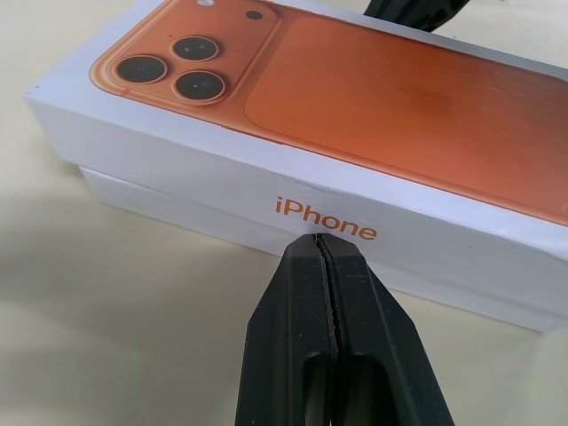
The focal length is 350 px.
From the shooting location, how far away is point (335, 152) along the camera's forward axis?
8.9cm

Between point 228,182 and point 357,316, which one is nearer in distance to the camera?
point 357,316

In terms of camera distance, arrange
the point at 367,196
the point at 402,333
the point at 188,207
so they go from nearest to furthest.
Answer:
1. the point at 402,333
2. the point at 367,196
3. the point at 188,207

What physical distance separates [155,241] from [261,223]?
0.136ft

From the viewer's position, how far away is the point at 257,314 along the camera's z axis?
6.7cm

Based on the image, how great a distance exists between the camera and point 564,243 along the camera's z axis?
8.1cm

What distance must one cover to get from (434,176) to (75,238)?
0.375 ft

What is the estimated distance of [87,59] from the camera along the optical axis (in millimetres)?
102

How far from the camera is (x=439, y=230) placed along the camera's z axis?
84 mm

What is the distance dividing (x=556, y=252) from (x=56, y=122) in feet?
0.430

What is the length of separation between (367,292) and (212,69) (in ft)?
0.257

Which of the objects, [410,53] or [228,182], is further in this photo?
[410,53]

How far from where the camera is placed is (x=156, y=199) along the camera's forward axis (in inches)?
4.31

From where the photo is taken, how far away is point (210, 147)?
86 mm

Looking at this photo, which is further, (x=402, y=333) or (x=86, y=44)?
(x=86, y=44)

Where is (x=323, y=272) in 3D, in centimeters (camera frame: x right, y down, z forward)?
(0.8, 1.2, 7.4)

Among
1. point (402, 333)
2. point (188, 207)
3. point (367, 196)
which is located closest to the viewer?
point (402, 333)

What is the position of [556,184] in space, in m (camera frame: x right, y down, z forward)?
(0.072, -0.008, 0.092)

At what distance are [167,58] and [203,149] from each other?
0.132 ft

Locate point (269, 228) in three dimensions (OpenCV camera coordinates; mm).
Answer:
(-4, 4, 104)

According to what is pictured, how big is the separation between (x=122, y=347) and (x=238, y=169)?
0.062m

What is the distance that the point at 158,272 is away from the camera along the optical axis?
0.374ft

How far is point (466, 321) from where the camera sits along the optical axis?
116 millimetres
